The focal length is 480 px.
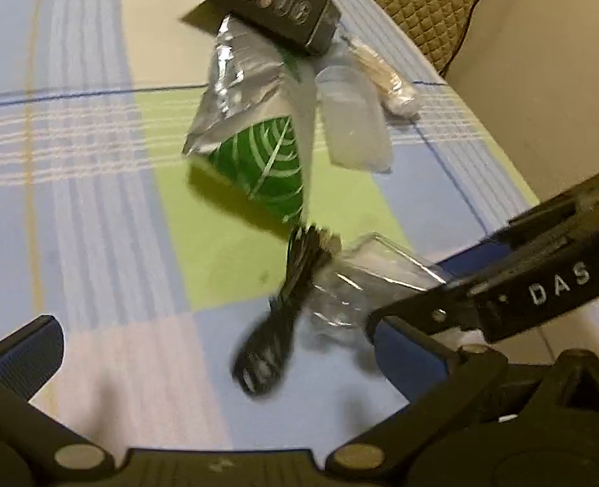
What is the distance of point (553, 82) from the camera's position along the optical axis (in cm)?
80.2

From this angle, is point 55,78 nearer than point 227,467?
No

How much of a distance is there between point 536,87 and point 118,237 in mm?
884

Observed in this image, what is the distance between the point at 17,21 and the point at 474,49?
925mm

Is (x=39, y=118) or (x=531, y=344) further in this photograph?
(x=531, y=344)

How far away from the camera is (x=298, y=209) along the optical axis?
10.74 inches

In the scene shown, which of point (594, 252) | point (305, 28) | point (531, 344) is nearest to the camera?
point (594, 252)

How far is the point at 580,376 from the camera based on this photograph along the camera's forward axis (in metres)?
0.08

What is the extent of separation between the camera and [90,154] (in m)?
0.27

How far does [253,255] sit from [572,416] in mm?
213

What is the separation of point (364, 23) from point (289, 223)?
0.31 metres

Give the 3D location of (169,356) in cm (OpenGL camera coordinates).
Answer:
(-6.0, -5.5, -21.7)

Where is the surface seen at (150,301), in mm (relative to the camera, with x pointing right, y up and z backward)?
(-74, -30, -231)

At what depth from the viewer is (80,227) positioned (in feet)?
0.79

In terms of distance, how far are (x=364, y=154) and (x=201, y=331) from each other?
0.588 feet

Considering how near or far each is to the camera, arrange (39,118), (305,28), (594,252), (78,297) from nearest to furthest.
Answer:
(594,252) → (78,297) → (39,118) → (305,28)

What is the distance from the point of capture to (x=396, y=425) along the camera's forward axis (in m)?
0.07

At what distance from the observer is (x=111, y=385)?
20.0cm

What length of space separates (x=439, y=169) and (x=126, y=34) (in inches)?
10.90

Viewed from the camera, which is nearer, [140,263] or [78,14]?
[140,263]

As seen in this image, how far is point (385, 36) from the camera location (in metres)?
0.47

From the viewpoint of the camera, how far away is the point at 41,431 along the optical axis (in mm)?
62

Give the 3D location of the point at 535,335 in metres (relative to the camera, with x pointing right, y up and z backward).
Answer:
(0.166, -0.066, -0.299)
